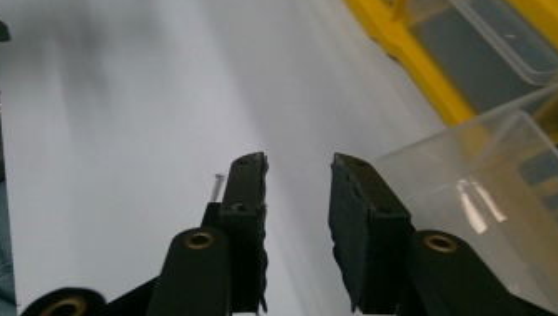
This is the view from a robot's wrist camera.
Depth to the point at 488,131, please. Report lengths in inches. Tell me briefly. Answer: The point at 488,131 appears at a camera distance of 6.5 inches.
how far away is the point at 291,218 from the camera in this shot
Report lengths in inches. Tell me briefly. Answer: The point at 291,218 appears at a camera distance of 9.8 inches.
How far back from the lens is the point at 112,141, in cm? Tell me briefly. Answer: In camera coordinates, the point at 112,141 has a depth of 29.3 centimeters.
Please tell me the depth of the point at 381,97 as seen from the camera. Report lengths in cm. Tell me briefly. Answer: The camera sees the point at 381,97 at a depth of 27.8 centimeters.
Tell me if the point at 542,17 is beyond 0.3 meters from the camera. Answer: No
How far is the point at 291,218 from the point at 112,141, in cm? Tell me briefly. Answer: The point at 291,218 and the point at 112,141 are 16.2 centimeters apart.
